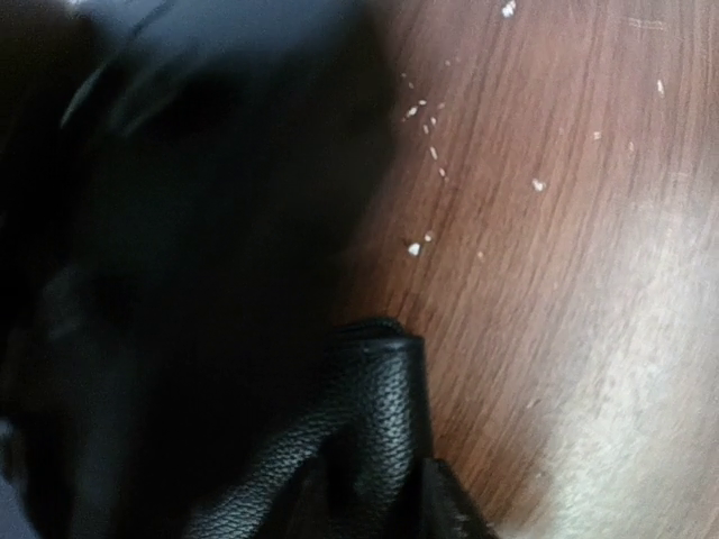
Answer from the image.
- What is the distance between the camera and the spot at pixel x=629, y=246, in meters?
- 0.096 m
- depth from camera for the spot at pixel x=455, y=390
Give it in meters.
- 0.109 m
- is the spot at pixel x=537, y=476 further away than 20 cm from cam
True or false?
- false
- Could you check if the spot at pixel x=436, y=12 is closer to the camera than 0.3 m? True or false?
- true
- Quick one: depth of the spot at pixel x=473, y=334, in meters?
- 0.109 m
